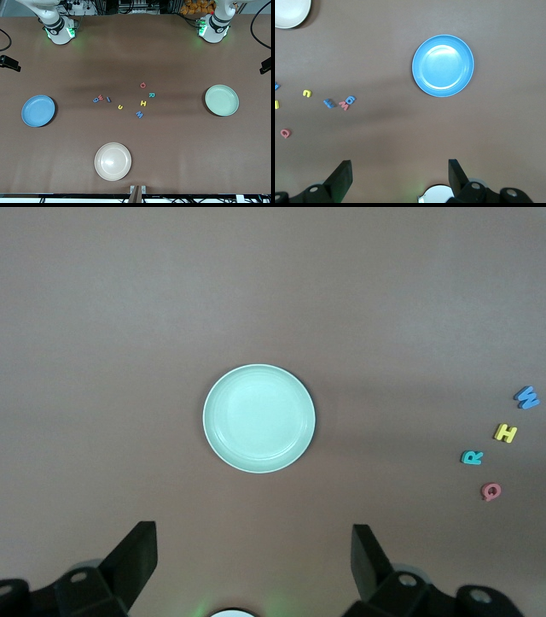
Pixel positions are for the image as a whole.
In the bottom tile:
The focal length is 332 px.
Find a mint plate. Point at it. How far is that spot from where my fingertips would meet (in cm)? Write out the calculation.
Where the fingertips would meet: pixel (254, 541), depth ~ 16.4 cm
Mint plate: pixel (257, 418), depth ~ 60.8 cm
Ahead = object depth - fingertip depth = 60.8 - 16.4 = 44.4 cm
Right of the fingertips ~ -2.2 cm
Down from the fingertips ~ -5.7 cm
Straight-line distance = sqrt(ahead**2 + right**2 + down**2) = sqrt(44.4**2 + (-2.2)**2 + (-5.7)**2) = 44.8 cm
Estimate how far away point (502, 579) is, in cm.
69.7
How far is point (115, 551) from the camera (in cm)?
12.2
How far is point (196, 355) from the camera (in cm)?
58.6
